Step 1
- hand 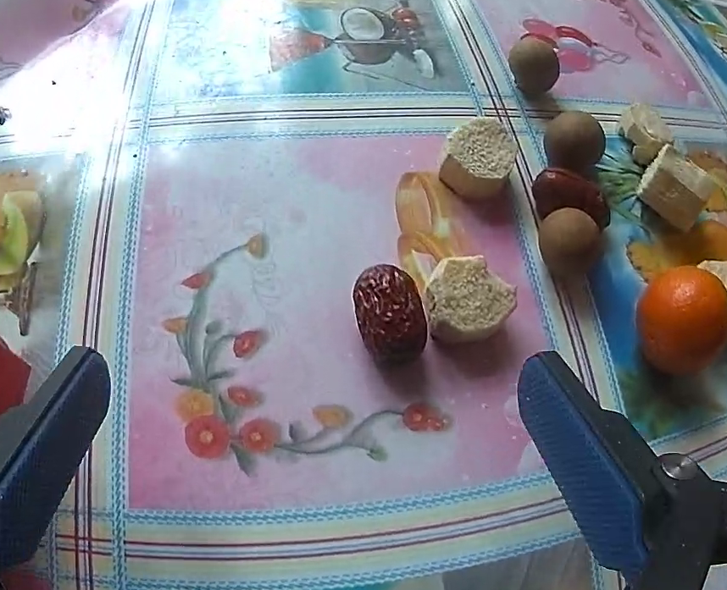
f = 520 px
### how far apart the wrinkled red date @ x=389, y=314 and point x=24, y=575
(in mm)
127 mm.

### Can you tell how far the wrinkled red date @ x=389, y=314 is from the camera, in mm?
139 mm.

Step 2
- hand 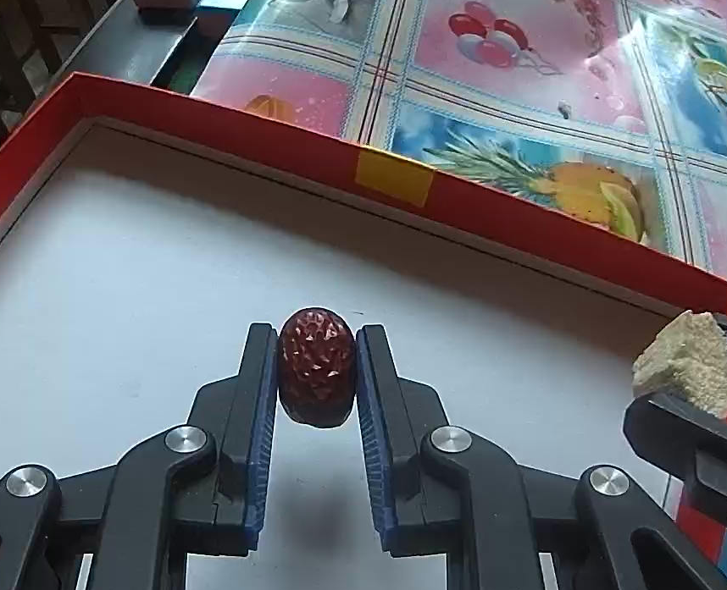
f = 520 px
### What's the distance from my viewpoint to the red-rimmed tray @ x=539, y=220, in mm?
156 mm.

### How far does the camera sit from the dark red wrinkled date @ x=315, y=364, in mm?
114 mm.

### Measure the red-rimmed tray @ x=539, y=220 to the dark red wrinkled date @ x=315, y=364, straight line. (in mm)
87 mm.

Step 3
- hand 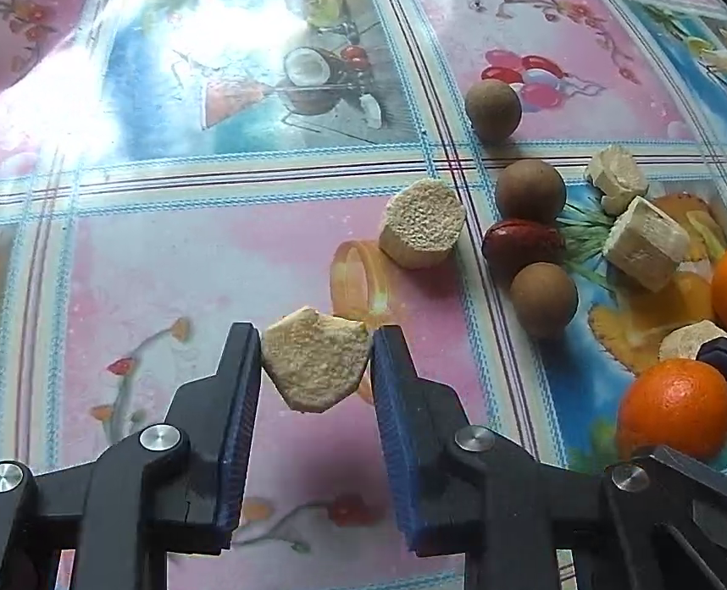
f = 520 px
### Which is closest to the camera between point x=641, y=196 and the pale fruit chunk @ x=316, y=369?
The pale fruit chunk @ x=316, y=369.

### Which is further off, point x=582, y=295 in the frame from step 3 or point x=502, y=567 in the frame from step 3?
Point x=582, y=295 in the frame from step 3.

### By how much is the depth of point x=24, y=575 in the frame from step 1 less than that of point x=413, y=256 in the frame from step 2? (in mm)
71 mm.

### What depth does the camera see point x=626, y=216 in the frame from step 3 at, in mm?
164 mm.

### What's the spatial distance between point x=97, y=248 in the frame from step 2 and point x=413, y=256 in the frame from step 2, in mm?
111 mm.

